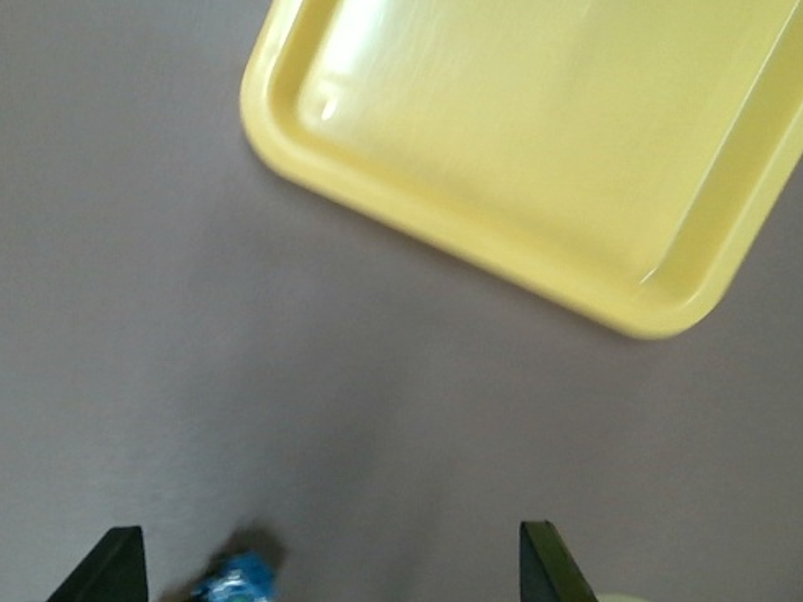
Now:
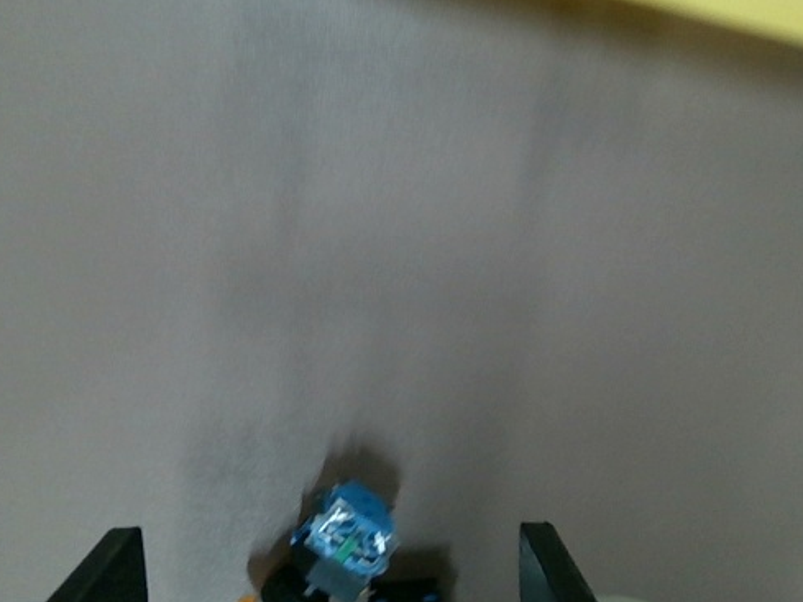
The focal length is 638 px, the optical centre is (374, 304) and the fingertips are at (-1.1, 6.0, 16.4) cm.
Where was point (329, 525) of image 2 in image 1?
[224, 587]
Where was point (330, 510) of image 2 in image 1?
[228, 576]
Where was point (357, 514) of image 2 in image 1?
[248, 581]
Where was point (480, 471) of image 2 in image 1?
[347, 560]
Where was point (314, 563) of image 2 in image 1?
out of view
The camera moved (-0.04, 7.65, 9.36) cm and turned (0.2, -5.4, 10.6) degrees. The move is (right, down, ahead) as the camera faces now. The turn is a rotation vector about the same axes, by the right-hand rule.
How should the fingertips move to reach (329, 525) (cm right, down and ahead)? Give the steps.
Same point in image 1: (224, 587)
Lens distortion: small
Without the rotation = (224, 587) rotated by (-0.2, 5.4, -10.6) degrees = (339, 603)
Disparity in y = 603 − 525 = 78 px
Pixels from centre = 603 − 304 = 299 px
Depth = (focal length × move down − pixels from centre × move ahead) ÷ disparity = (638 × 7.65 − 299 × 9.36) ÷ 78 = (4880.7 − 2798.64) ÷ 78 = 2082.06 ÷ 78 = 26.7 cm
Right of the camera = (x − centre x) × depth ÷ focal length = (329 − 374) × 26.7 ÷ 638 = -1.9 cm
Down from the camera = (y − centre y) × depth ÷ focal length = (525 − 304) × 26.7 ÷ 638 = 9.2 cm
From the fingertips = (right, down, depth) − fingertips = (-1.9, 9.2, 26.7) − (-1.1, 6.0, 16.4) = (-0.8, 3.2, 10.3) cm
Between the fingers? no
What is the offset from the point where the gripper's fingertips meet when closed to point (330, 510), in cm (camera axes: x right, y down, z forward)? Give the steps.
Same point in image 1: (228, 576)
Lens distortion: small
Without the rotation = (228, 576) rotated by (-0.2, 5.4, -10.6) degrees = (341, 591)
Disparity in y = 591 − 510 = 81 px
Pixels from centre = 591 − 304 = 287 px
Depth = (focal length × move down − pixels from centre × move ahead) ÷ disparity = (638 × 7.65 − 287 × 9.36) ÷ 81 = (4880.7 − 2686.32) ÷ 81 = 2194.38 ÷ 81 = 27.1 cm
Right of the camera = (x − centre x) × depth ÷ focal length = (330 − 374) × 27.1 ÷ 638 = -1.9 cm
Down from the camera = (y − centre y) × depth ÷ focal length = (510 − 304) × 27.1 ÷ 638 = 8.8 cm
From the fingertips = (right, down, depth) − fingertips = (-1.9, 8.8, 27.1) − (-1.1, 6.0, 16.4) = (-0.8, 2.8, 10.7) cm
Between the fingers? no
